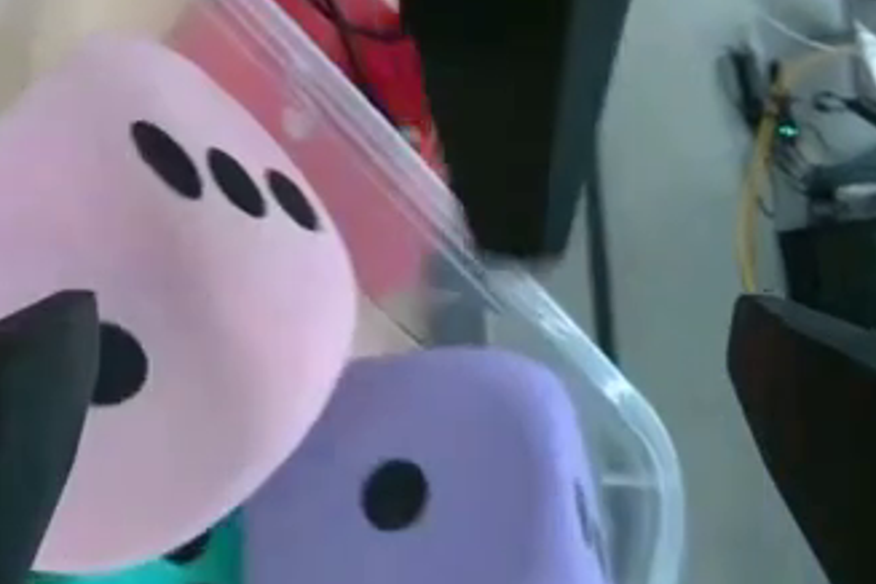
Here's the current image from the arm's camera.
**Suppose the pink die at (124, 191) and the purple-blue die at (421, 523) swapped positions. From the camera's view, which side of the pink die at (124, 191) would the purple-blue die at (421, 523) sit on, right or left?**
left

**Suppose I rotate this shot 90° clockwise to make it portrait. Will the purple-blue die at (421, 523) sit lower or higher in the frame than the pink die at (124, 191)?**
lower

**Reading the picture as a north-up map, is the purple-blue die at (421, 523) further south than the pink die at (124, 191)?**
yes

